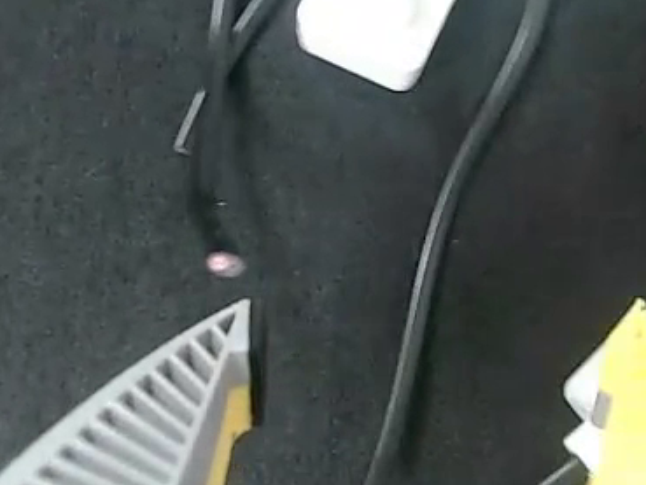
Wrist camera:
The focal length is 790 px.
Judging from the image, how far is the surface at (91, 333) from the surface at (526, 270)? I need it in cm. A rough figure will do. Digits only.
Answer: 10
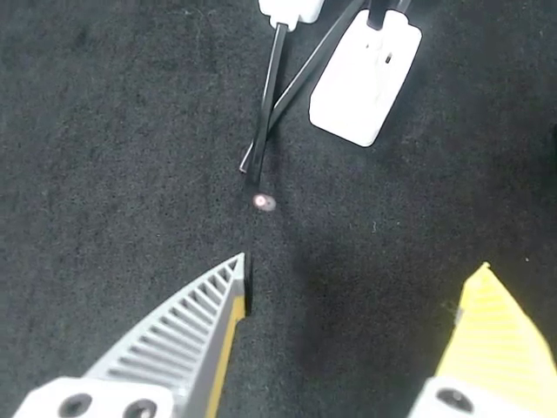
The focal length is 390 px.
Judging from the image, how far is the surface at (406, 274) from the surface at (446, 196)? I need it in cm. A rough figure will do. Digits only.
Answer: 4
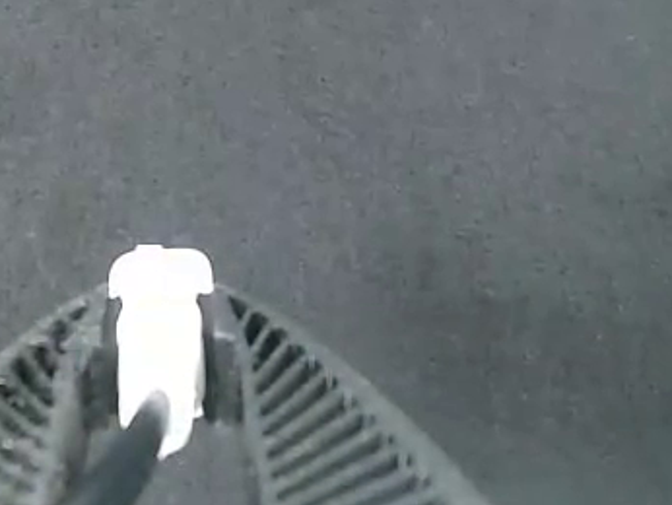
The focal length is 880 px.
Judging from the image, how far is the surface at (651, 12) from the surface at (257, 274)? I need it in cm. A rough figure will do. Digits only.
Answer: 13
